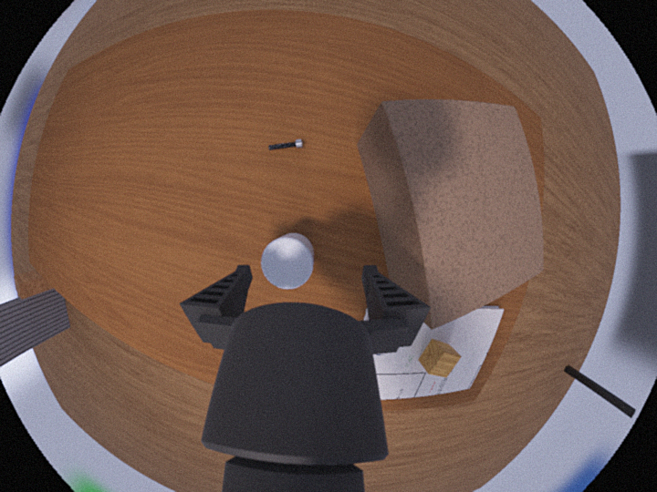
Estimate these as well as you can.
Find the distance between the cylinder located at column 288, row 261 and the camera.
15.5 centimeters
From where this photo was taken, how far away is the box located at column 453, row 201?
12.2 centimeters
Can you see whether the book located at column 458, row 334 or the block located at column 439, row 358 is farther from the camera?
The book
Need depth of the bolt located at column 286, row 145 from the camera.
18.8 centimeters
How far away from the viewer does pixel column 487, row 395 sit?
110.4 centimeters
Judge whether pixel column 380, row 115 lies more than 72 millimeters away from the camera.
Yes
